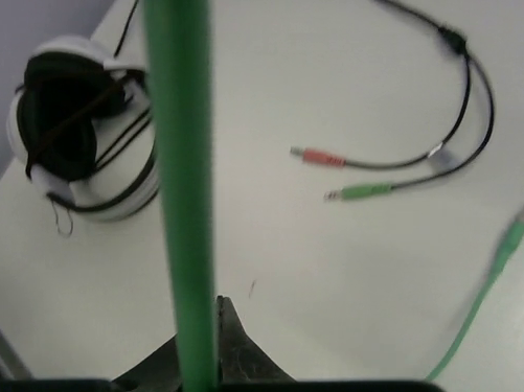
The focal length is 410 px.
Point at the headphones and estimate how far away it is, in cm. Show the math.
Location: (76, 86)
Endpoints: (68, 36), (90, 218)
Size in the image = √((90 - 68)² + (218 - 36)²) = 183 px
True size ≈ 18.5 cm
Distance = focal length × true size / size in the image = 410 × 18.5 / 183 = 41.4 cm
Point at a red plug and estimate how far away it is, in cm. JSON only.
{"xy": [311, 156], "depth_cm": 32.4}
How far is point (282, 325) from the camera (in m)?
0.293
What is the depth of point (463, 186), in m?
0.263
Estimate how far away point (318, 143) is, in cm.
32.8
